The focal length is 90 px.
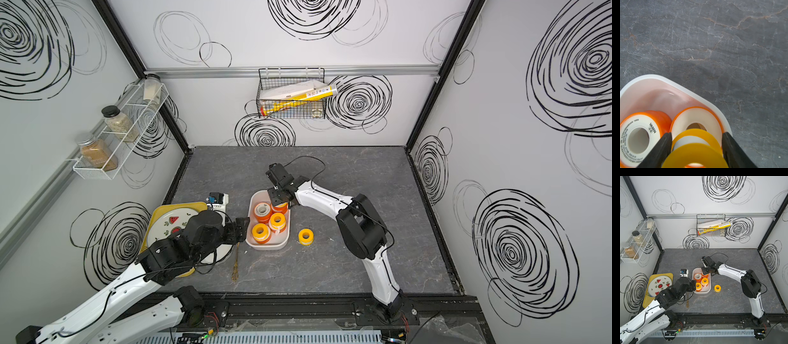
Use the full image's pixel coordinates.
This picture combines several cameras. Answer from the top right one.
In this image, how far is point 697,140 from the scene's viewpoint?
79mm

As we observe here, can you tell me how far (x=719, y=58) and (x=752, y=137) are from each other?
15.0cm

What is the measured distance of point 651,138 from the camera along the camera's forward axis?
0.12m

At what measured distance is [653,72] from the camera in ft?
0.63

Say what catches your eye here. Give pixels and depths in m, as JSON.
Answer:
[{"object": "yellow roll", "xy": [695, 152], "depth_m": 0.068}]

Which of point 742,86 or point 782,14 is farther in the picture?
point 782,14

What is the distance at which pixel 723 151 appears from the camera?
0.315 feet

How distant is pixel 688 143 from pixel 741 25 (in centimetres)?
23.2

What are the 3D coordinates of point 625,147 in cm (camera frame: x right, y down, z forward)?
(-10.7, 8.1, 12.0)

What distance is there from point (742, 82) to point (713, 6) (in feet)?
0.57

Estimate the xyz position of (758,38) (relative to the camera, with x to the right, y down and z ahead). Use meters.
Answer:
(0.112, -0.089, 0.207)

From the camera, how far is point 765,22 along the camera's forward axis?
213mm

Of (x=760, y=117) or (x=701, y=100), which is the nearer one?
(x=701, y=100)

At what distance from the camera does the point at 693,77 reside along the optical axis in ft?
0.62

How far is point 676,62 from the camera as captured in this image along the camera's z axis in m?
0.20

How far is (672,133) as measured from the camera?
123 millimetres

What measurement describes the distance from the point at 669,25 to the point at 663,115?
0.606ft

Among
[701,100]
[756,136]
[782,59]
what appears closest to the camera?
[701,100]
